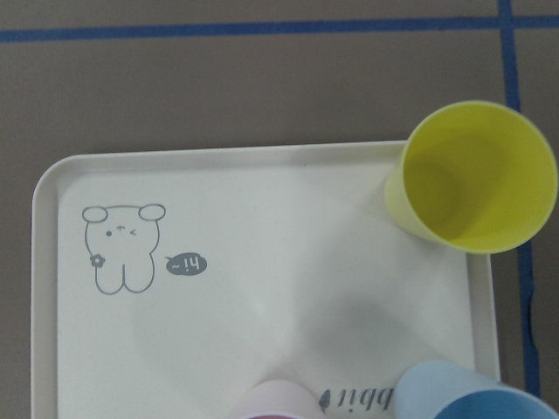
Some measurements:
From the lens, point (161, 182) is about 11.5 inches away.
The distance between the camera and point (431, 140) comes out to 9.7 inches.
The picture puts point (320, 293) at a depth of 11.0 inches.
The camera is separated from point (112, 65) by 11.9 inches.
